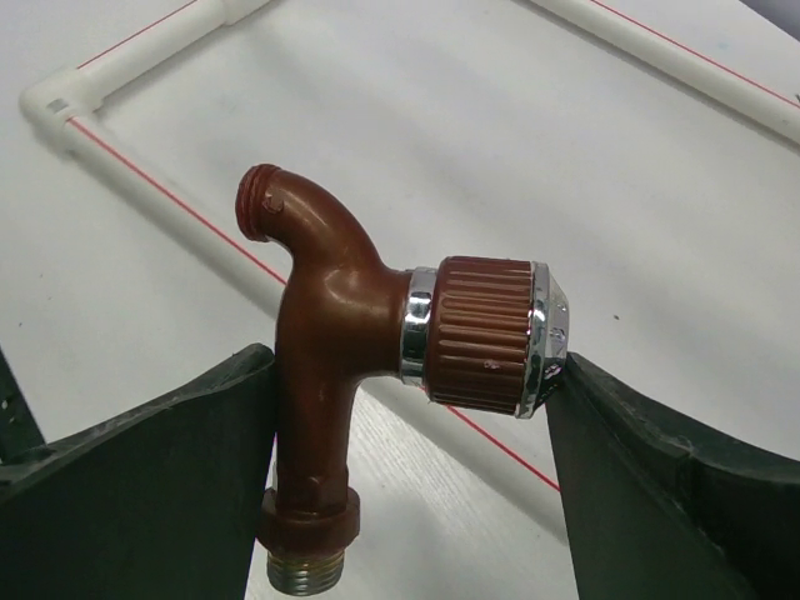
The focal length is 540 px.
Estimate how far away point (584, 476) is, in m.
0.11
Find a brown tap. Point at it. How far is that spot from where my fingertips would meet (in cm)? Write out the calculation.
Where the fingertips would meet: pixel (414, 364), depth ~ 14.9 cm
Brown tap: pixel (455, 328), depth ~ 11.8 cm
Forward = object depth - fingertip depth = 11.8 - 14.9 = -3.1 cm
Right of the fingertips ~ 0.9 cm
Down from the fingertips ~ -1.2 cm
Distance = sqrt(forward**2 + right**2 + down**2) = sqrt((-3.1)**2 + 0.9**2 + (-1.2)**2) = 3.4 cm
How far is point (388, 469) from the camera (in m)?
0.31
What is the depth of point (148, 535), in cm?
7.4
